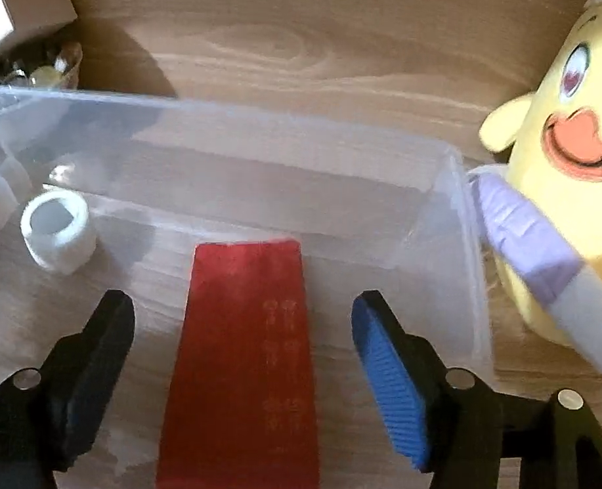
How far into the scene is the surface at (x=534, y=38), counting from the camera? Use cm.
I'd say 19.8 centimetres.

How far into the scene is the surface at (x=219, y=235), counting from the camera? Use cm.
I'd say 21.5 centimetres.

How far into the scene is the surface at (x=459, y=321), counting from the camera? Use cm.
I'd say 12.8 centimetres.

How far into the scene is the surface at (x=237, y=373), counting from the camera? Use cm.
I'd say 15.2 centimetres.

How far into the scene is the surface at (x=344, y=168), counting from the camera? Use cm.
I'd say 18.1 centimetres.

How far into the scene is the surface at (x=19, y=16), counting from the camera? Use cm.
I'd say 17.1 centimetres.

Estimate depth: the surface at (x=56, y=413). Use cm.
Looks like 6.5 centimetres.

